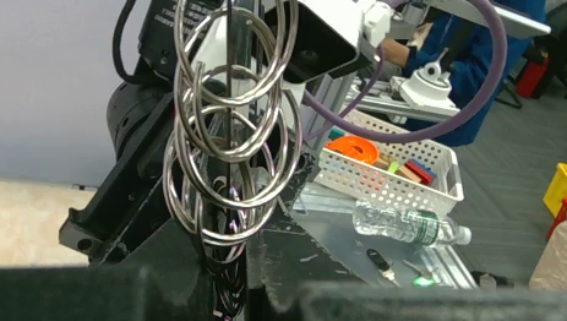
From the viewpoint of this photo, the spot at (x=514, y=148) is 3532 mm away.
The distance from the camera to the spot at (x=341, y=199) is 1019 mm.
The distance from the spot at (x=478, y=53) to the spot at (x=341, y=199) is 709 mm.
